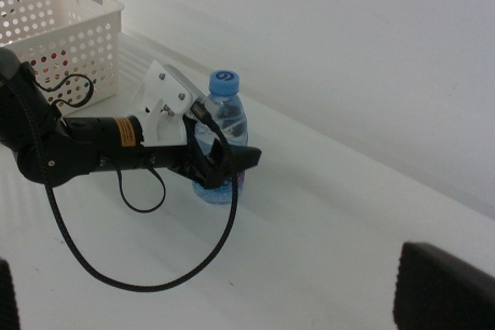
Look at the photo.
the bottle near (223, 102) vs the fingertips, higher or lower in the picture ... higher
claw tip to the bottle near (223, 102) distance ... 16.5 inches
